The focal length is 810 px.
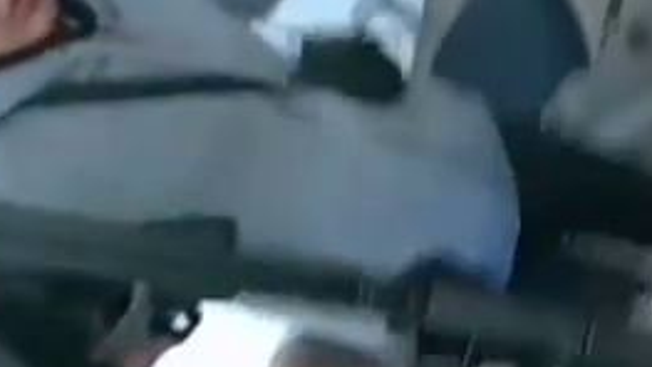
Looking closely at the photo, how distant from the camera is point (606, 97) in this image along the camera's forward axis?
6.841 feet

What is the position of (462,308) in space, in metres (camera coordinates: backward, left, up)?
(-0.374, -0.065, -0.059)

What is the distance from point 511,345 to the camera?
1.215 ft

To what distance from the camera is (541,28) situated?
153.9cm

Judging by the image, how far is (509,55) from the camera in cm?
164.0

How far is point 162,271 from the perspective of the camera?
35.7cm

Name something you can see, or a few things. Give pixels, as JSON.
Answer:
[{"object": "person", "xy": [207, 147]}]

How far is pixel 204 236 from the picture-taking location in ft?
1.238

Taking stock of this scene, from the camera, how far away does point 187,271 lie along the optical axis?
359mm

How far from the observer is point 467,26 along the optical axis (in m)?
1.885
